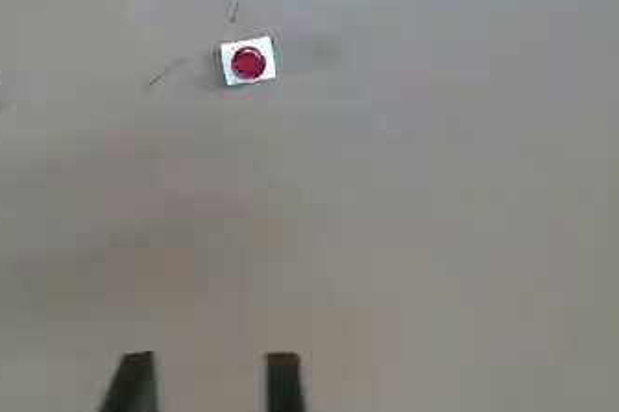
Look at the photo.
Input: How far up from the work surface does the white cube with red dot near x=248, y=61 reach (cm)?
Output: 7.4
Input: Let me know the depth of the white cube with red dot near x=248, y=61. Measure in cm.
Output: 49.6
